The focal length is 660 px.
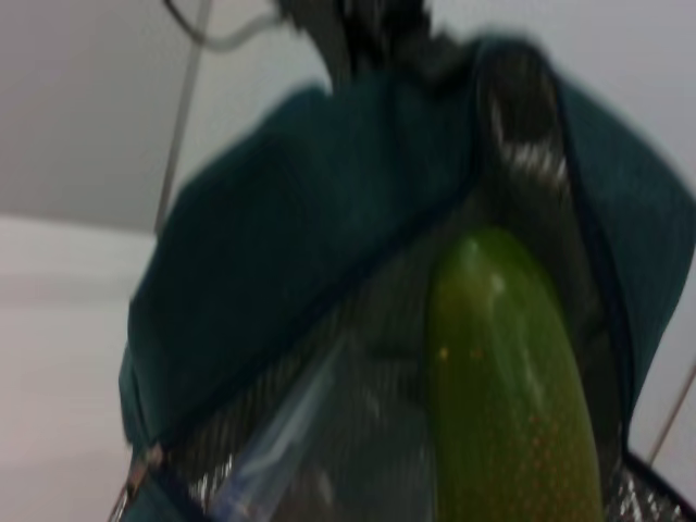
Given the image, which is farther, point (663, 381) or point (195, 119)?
point (195, 119)

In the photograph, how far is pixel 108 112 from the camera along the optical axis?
115.9cm

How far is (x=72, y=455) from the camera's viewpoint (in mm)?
390

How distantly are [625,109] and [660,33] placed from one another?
0.164 ft

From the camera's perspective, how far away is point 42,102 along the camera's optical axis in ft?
3.636

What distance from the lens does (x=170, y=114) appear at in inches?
48.33

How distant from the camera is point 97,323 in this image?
0.550 meters

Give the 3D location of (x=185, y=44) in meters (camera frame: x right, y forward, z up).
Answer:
(-0.304, 1.188, 0.393)

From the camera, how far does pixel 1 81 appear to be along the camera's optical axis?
107.1cm

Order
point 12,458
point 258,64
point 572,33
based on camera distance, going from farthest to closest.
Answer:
point 258,64 → point 572,33 → point 12,458

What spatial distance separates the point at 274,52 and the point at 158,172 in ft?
1.512

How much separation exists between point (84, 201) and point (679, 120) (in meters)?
1.043

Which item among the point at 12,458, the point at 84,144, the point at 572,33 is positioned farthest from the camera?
the point at 84,144

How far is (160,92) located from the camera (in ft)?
3.915

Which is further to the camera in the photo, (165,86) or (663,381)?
(165,86)

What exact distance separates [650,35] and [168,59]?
36.99 inches

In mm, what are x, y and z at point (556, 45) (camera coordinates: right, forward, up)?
(149, 492, 162)

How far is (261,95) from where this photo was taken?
912mm

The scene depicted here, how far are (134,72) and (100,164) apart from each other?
17.4 centimetres

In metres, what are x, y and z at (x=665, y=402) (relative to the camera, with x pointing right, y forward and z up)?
(0.193, 0.415, -0.087)

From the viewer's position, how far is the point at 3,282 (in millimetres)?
569

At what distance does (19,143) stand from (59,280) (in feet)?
2.055
